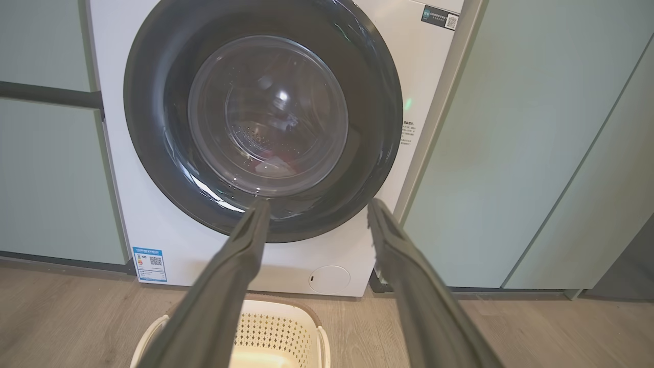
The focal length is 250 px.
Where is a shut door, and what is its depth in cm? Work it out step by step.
Position in the image: (153, 128)
Endpoints: (126, 121), (402, 121)
Size in pixels = 402 − 126 = 276 px
True size ≈ 48.9 cm
Depth = focal length × true size ÷ size in pixels = 250 × 48.9 ÷ 276 = 44.3 cm
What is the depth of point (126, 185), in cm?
50.9
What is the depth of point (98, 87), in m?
0.427
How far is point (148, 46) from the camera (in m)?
0.386
